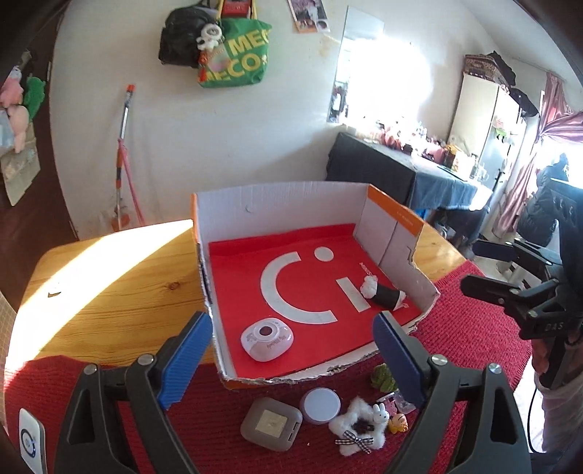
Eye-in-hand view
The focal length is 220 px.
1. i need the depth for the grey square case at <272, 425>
15.3 centimetres.
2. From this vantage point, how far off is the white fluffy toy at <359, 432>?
15.6 centimetres.
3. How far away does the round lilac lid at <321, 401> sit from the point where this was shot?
18.1 centimetres.
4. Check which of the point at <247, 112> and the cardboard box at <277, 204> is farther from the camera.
The point at <247, 112>.
